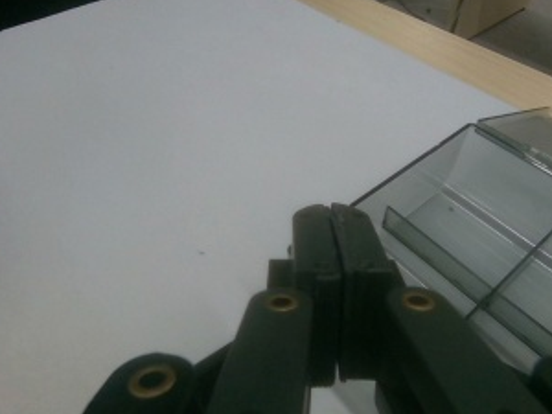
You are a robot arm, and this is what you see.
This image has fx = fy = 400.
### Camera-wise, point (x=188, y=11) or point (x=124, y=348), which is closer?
point (x=124, y=348)

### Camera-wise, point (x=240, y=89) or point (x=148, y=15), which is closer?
point (x=240, y=89)

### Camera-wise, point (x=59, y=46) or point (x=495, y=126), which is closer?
point (x=495, y=126)

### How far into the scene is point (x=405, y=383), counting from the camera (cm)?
The depth is 6.3cm.

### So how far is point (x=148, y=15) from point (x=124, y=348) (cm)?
Just about 32.7cm.

